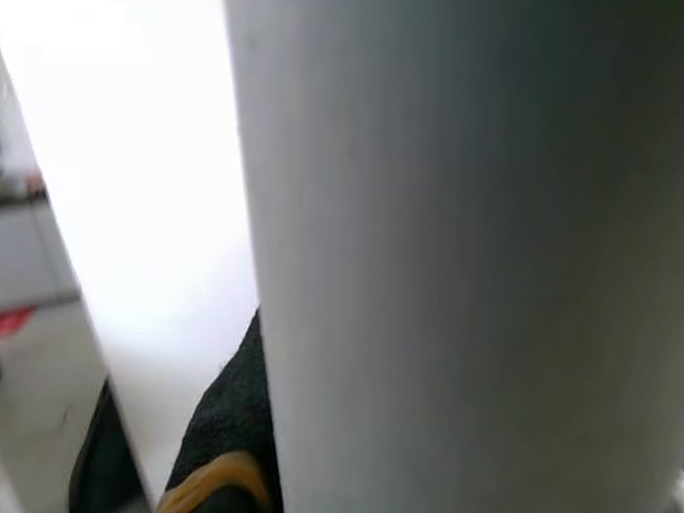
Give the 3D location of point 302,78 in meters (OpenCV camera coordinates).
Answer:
(-0.004, -0.018, 0.049)

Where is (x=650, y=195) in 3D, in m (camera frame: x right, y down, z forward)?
(0.029, -0.006, 0.045)

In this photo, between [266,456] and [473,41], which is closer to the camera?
[473,41]

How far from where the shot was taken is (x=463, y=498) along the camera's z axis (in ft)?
0.204

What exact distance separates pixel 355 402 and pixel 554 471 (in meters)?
0.026

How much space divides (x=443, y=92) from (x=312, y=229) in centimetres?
2.0

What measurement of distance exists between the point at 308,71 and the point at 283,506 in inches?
2.19

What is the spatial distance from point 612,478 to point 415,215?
1.71 inches

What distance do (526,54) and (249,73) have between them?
1.14 inches

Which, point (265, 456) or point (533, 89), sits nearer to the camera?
point (533, 89)

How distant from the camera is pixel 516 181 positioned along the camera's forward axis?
0.148 feet

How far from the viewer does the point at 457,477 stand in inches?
2.40

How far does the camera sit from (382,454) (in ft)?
0.202

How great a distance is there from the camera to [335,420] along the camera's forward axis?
0.205ft

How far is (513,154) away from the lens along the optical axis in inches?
1.75

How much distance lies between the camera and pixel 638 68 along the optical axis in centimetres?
4.1

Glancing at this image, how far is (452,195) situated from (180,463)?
48 millimetres

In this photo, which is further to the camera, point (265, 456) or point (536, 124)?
point (265, 456)

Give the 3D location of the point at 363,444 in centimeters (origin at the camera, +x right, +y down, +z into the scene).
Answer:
(0.3, 2.3, 6.2)

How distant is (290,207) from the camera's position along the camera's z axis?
0.184 ft

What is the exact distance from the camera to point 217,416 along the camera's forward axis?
6.9 cm
